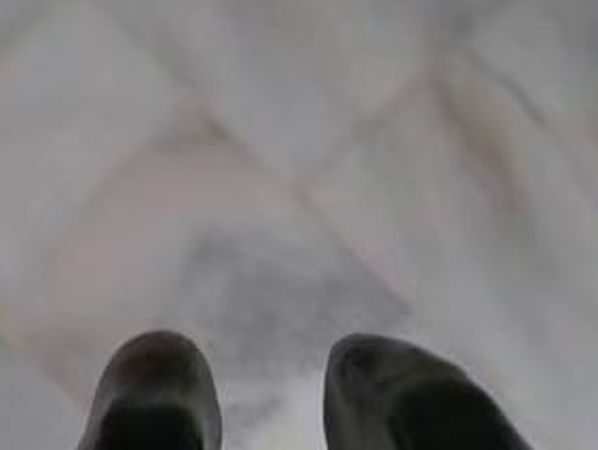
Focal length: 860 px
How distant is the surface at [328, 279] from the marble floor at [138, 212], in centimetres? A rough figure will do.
Just about 17 centimetres.
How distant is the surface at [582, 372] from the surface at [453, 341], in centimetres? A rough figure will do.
Just about 11 centimetres.
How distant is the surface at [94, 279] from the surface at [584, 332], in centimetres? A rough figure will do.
Just about 41 centimetres.
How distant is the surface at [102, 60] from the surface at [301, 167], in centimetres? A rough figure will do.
Just about 20 centimetres.
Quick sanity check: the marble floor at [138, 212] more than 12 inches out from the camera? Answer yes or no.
yes
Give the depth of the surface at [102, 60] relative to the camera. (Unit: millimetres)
Depth: 745 millimetres.
